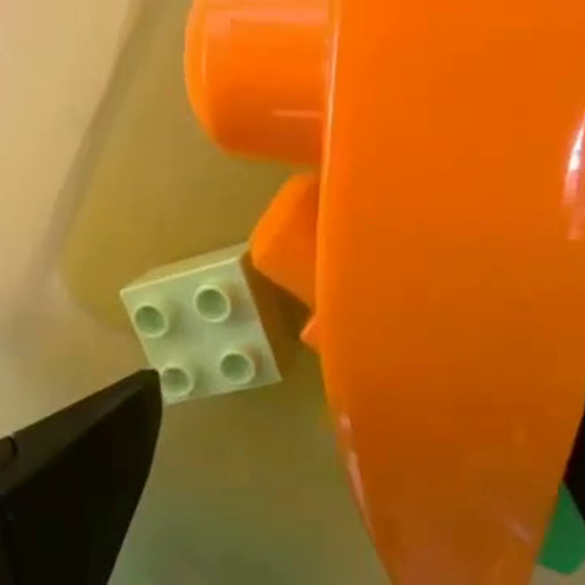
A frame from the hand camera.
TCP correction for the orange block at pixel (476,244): 0.011 metres to the right and 0.040 metres up
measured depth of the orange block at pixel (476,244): 0.063 metres
